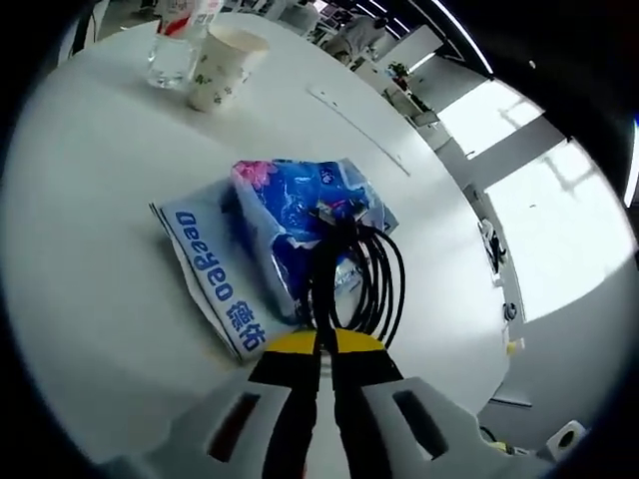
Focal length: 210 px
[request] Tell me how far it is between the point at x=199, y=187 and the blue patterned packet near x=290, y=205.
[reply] From the point at x=199, y=187 to the blue patterned packet near x=290, y=205 it is 7 centimetres.
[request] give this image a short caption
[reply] gripper over a black cable and blue packet
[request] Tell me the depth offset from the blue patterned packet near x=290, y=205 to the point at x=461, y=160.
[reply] Subtracting the depth of the blue patterned packet near x=290, y=205 from that of the point at x=461, y=160 gives 124 centimetres.
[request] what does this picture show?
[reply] a gripper is reaching toward a coiled black cable lying on a blue packet on a white table.
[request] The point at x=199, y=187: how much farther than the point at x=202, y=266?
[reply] The depth of the point at x=199, y=187 exceeds that of the point at x=202, y=266 by 4 centimetres.
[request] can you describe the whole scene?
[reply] a fisheye view looks over a white table in a bright office-like room, with a gripper at the bottom of the frame. in the middle there's a loop of black cable on top of a shiny blue packet and a white wrapper with blue lettering. a patterned paper cup and a clear container stand near the far edge, and bright windows are off to the right.
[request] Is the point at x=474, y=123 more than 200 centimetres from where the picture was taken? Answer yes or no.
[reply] Yes
